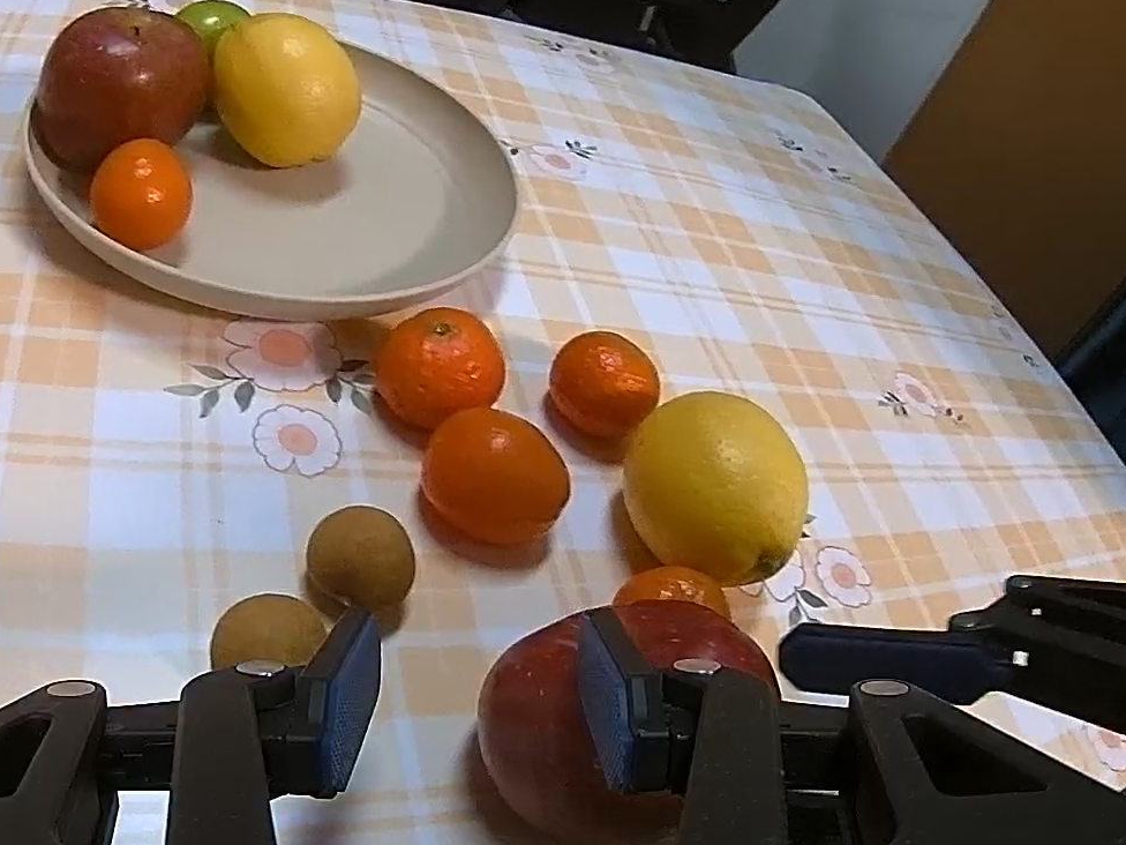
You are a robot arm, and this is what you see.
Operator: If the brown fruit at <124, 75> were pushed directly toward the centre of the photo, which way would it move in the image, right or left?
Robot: right
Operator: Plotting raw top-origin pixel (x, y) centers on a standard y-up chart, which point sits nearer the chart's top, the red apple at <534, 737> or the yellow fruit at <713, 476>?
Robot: the red apple
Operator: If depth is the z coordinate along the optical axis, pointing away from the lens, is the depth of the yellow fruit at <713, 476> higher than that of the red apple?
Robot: yes
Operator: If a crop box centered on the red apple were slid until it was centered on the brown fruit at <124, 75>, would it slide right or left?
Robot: left
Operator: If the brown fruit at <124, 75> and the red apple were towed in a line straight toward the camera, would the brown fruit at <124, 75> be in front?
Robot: no
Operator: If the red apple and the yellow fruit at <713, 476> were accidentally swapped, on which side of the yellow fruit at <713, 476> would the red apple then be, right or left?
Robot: right
